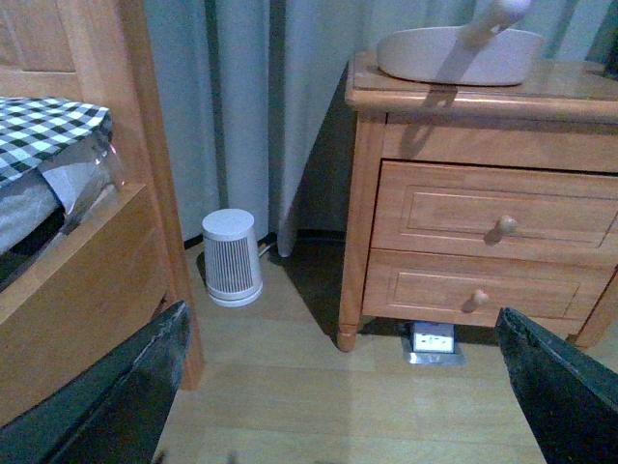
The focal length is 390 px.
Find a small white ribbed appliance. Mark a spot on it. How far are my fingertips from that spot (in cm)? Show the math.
Where the fingertips would meet: at (342, 318), depth ≈ 10.2 cm
Small white ribbed appliance: at (232, 256), depth ≈ 82.1 cm
Ahead = object depth − fingertip depth = 82.1 − 10.2 = 71.9 cm
Right of the fingertips ≈ -17.1 cm
Down from the fingertips ≈ 1.9 cm
Straight-line distance = √(ahead² + right² + down²) = √(71.9² + (-17.1)² + 1.9²) = 73.9 cm
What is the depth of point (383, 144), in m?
0.517
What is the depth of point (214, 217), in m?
0.852
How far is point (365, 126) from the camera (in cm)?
50.4
